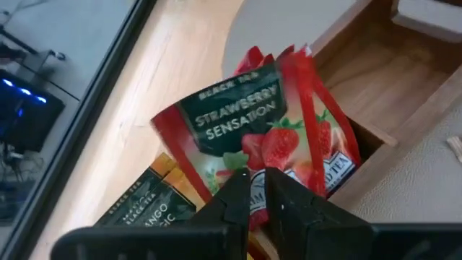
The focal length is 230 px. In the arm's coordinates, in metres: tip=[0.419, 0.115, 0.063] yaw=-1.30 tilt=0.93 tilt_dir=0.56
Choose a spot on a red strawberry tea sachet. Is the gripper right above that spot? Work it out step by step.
Red strawberry tea sachet: pixel (252, 130)
Spot straight below the gripper: (254, 173)
Error right in the picture ≈ 0.004 m
Error up in the picture ≈ 0.014 m
Picture right, in the arm's axes = (cos(yaw), sin(yaw)) = (cos(-1.30), sin(-1.30)) = (0.267, -0.964)
Picture up, in the arm's axes = (-sin(yaw), cos(yaw)) = (0.964, 0.267)
Move = error right × picture right + error up × picture up = 0.004 × (0.267, -0.964) + 0.014 × (0.964, 0.267) = (0.015, 0.000) m
Target = tip + move = (0.419, 0.115) + (0.015, 0.000) = (0.434, 0.115) m
Length of the move = √(0.015² + 0.000²) = 0.015 m
Lined up (within 0.02 m)? 0.015 < 0.02, so yes
